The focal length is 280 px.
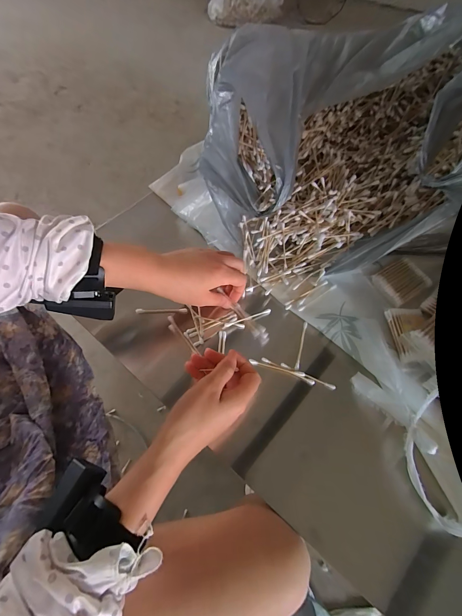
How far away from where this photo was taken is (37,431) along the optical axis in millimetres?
314

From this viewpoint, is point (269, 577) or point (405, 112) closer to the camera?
point (269, 577)

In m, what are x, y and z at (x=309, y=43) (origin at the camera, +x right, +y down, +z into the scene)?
(0.126, -0.425, 0.446)

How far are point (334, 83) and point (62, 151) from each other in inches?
65.37

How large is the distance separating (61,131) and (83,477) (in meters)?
1.97

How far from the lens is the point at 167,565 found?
238 mm

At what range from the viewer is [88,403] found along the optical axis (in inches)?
14.27

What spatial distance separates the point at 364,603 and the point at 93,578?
730 millimetres

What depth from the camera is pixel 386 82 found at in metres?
0.37

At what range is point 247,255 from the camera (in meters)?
0.42

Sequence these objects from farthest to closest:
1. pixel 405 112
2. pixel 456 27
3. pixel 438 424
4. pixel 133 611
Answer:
pixel 405 112 > pixel 456 27 > pixel 438 424 > pixel 133 611

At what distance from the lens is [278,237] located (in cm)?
41.4

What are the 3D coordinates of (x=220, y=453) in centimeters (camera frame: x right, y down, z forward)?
(-2.9, 39.1, 74.7)

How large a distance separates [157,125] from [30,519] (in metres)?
1.94

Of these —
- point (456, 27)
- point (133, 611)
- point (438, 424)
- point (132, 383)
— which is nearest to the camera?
point (133, 611)

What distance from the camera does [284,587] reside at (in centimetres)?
23.2

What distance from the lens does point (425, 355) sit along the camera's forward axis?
13.41 inches

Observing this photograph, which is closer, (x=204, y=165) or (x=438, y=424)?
(x=438, y=424)

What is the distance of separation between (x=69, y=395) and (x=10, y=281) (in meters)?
0.20

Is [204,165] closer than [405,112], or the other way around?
[204,165]

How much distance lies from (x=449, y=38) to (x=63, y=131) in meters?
1.90

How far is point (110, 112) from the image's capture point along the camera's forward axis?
5.427 feet

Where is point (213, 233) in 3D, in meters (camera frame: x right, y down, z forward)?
(-0.028, -0.119, 0.445)
